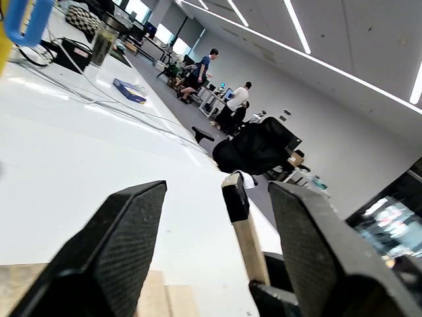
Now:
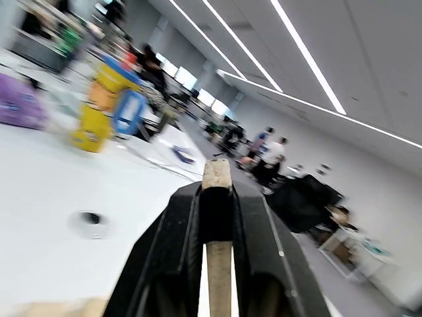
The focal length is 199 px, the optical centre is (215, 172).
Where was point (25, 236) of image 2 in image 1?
out of view
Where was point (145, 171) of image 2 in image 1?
[72, 106]
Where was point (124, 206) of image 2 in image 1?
[35, 146]
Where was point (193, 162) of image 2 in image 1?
[143, 100]
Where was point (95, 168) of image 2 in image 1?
out of view
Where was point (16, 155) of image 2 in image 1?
out of view
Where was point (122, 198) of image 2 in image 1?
[32, 136]
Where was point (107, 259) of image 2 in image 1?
[5, 212]
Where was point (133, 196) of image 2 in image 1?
[51, 134]
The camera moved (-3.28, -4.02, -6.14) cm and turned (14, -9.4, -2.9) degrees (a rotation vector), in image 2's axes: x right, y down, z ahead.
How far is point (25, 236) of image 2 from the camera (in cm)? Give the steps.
In image 1: out of view, so can't triangulate
Depth ≈ 23.8 cm
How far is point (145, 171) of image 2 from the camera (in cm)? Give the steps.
In image 1: (72, 106)
Lens distortion: small
Without the rotation = (72, 106) rotated by (-14, 9.4, 2.9) degrees = (124, 155)
Parallax in x = 124 − 145 = -21 px
Pixels from centre = 124 − 215 = -91 px
Depth = (focal length × move right − pixels from centre × move ahead) / parallax = (199 × (-3.28) − (-91) × (-6.14)) / (-21) = (-652.72 − 558.74) / (-21) = -1211.46 / (-21) = 57.7 cm
